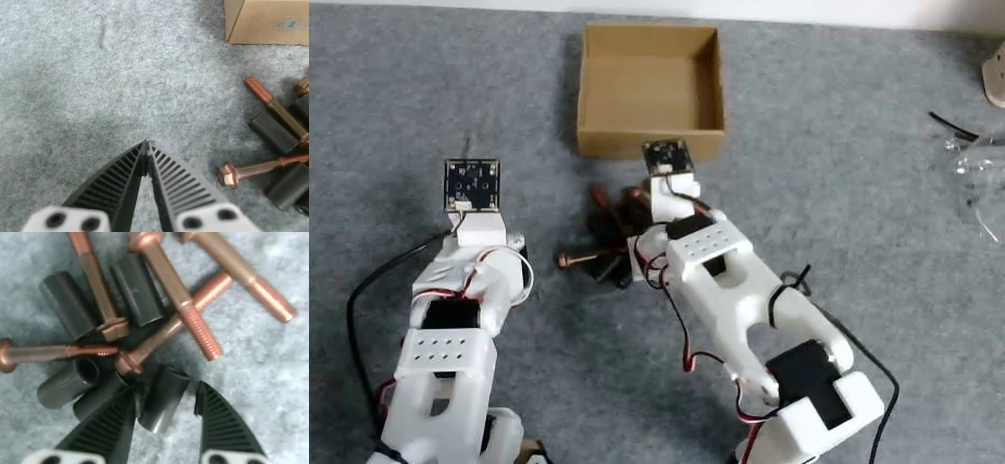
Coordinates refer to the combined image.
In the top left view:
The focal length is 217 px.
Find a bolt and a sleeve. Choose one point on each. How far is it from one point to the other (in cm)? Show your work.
Bolt: pixel (251, 170), depth ≈ 16.2 cm
Sleeve: pixel (272, 133), depth ≈ 16.7 cm
Gap in the image plane ≈ 3.3 cm
Depth gap = 16.7 - 16.2 = 0.5 cm
Distance = √(gap in the image plane² + depth gap²) = √(3.3² + 0.5²) = 3.3 cm
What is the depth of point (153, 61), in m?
0.211
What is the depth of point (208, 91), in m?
0.196
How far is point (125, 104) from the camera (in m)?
0.196
